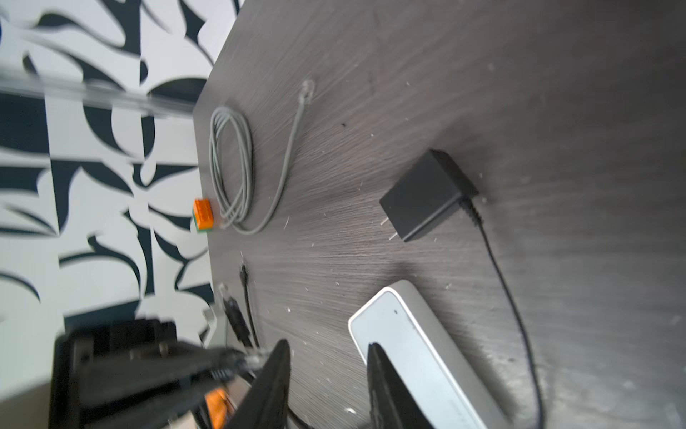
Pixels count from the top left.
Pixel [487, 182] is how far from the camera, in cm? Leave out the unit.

14.5

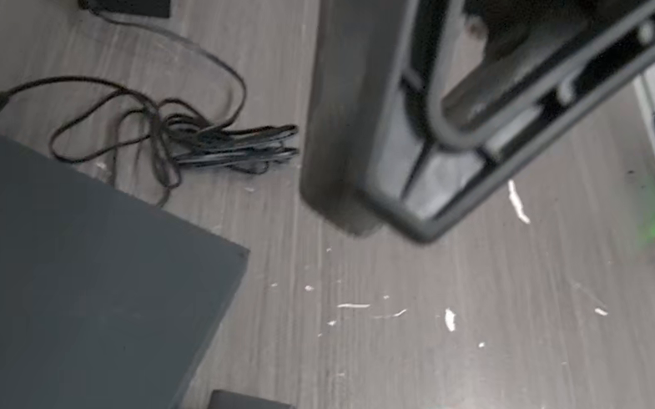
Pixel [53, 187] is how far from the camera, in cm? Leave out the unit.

26.6

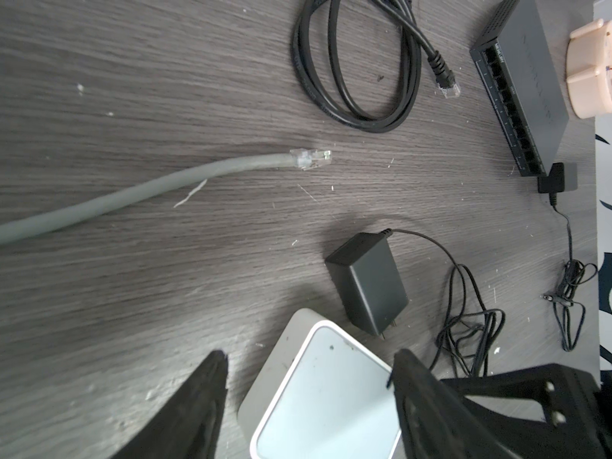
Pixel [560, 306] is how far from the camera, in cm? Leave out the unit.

37.0

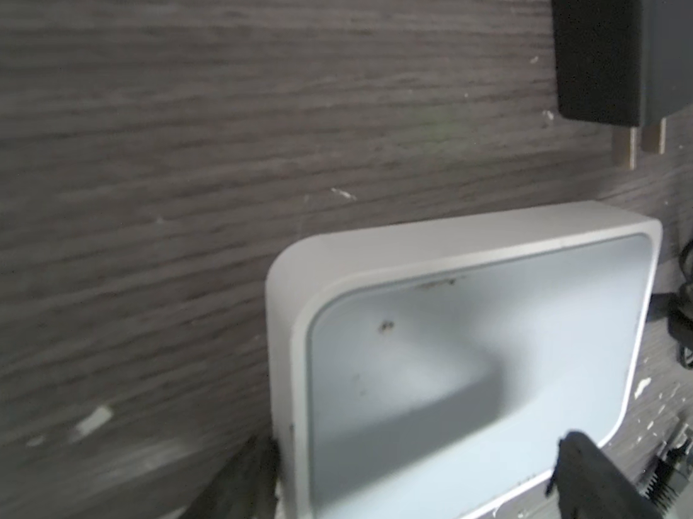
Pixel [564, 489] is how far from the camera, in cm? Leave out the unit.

8.9

